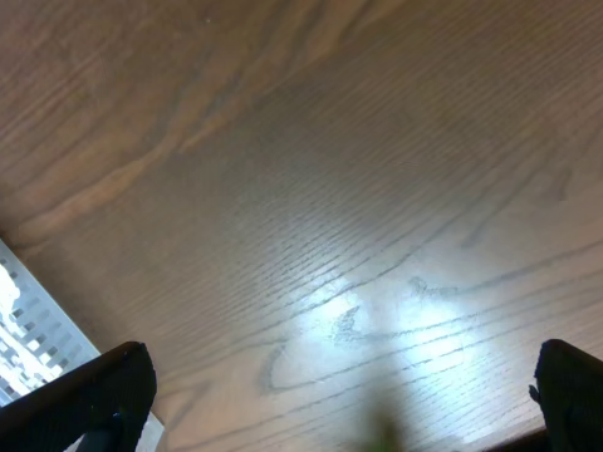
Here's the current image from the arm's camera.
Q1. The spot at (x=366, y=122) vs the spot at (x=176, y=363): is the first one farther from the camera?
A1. No

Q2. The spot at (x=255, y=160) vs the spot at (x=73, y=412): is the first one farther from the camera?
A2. Yes

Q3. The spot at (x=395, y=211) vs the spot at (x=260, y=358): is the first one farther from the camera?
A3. No

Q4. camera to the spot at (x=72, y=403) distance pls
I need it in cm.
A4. 7.2

